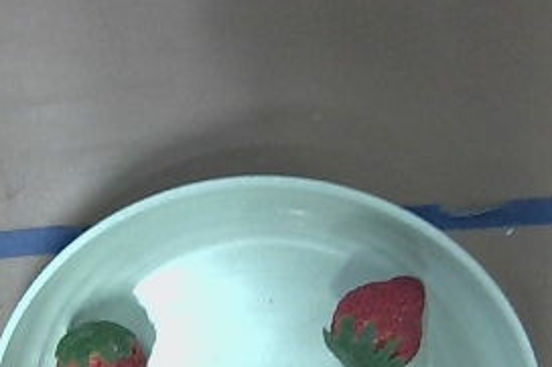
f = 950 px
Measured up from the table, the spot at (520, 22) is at 0.0 centimetres.
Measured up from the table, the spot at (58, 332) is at 1.5 centimetres.
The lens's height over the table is 31.3 centimetres.
